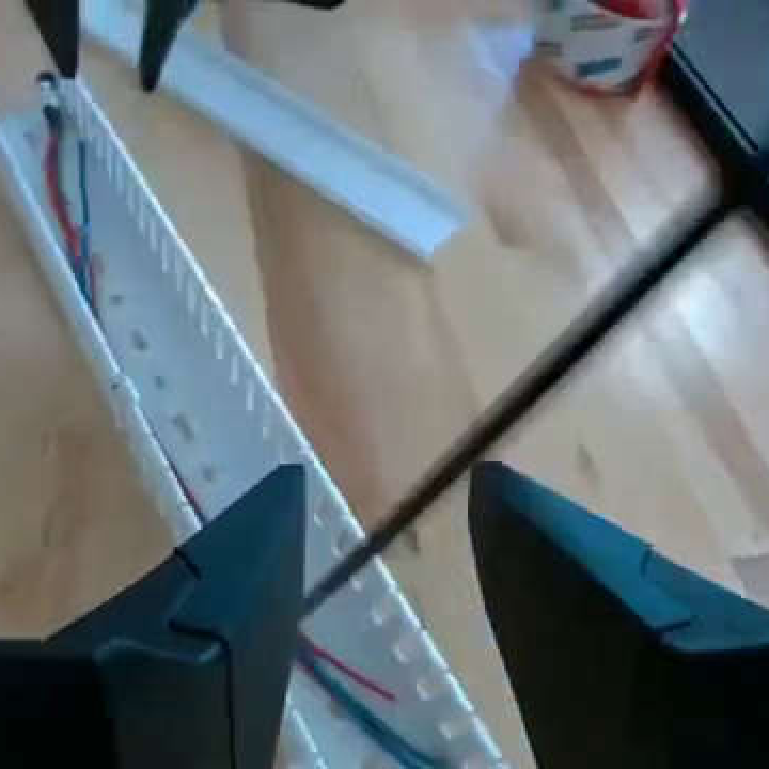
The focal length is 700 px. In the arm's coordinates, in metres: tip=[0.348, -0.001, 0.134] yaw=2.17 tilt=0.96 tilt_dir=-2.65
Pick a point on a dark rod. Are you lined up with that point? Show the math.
Dark rod: pixel (562, 340)
Where the gripper would land if it went straight down: (307, 689)
Error right in the picture ~ 0.127 m
Error up in the picture ~ 0.171 m
Picture right, in the arm's axes = (cos(yaw), sin(yaw)) = (cos(2.17), sin(2.17)) = (-0.564, 0.826)
Picture up, in the arm's axes = (-sin(yaw), cos(yaw)) = (-0.826, -0.564)
Move = error right * picture right + error up * picture up = 0.127 * (-0.564, 0.826) + 0.171 * (-0.826, -0.564) = (-0.213, 0.008) m
Target = tip + move = (0.348, -0.001) + (-0.213, 0.008) = (0.135, 0.007) m
Length of the move = sqrt((-0.213)**2 + 0.008**2) = 0.213 m
Lined up (within 0.02 m)? 0.213 >= 0.02, so no
